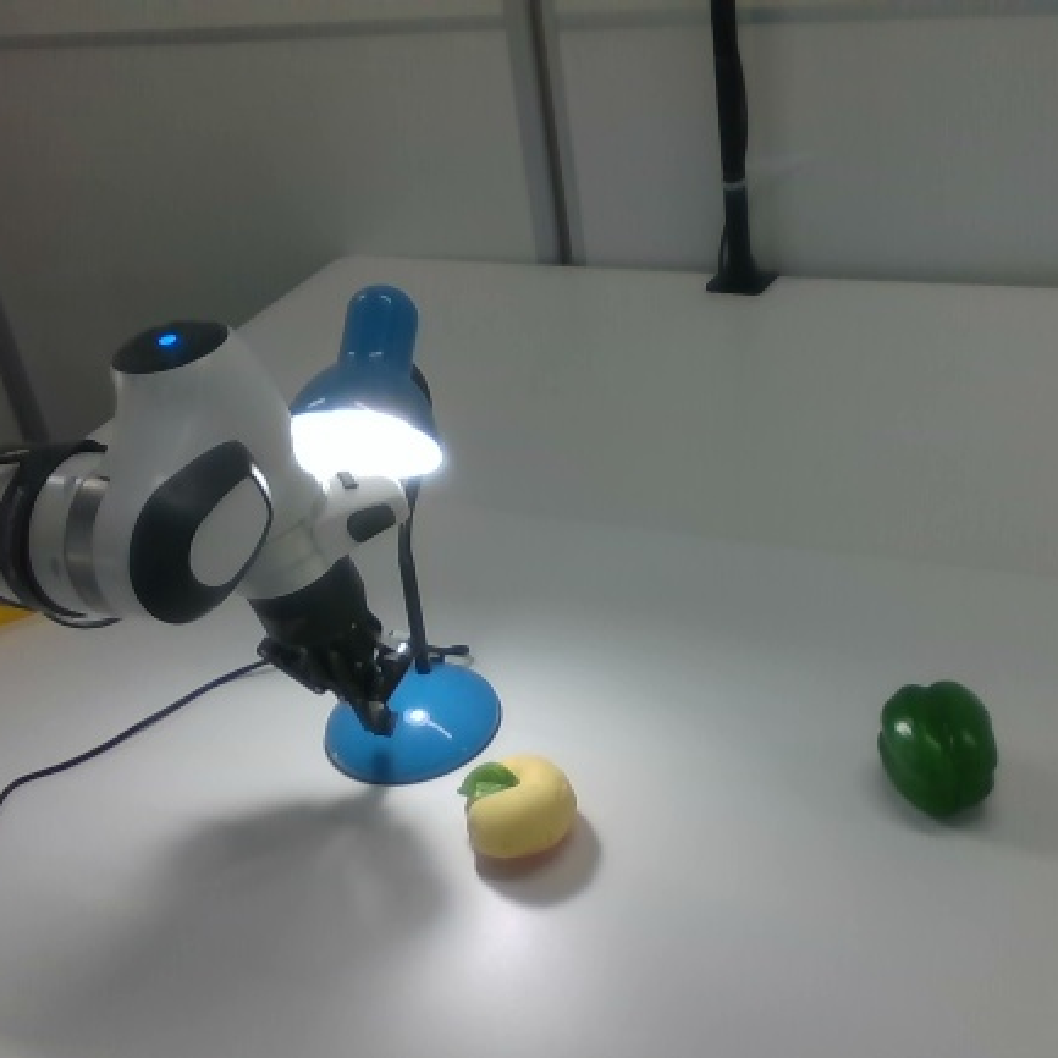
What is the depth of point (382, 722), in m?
1.095
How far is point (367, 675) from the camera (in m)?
1.079
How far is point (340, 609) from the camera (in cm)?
99.1
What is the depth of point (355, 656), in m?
1.031
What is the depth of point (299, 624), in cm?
98.3
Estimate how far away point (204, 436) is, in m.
0.850
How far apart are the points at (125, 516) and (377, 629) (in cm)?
24.8
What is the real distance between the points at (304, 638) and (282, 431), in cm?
15.7
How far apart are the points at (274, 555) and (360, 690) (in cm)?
16.4
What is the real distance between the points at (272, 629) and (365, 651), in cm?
6.7
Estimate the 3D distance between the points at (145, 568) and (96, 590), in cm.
3.8
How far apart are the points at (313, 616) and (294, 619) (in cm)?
1.3
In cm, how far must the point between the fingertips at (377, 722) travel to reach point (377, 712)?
2.7
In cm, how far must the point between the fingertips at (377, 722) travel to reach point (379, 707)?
2.9
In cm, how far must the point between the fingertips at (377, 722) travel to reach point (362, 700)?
4.7
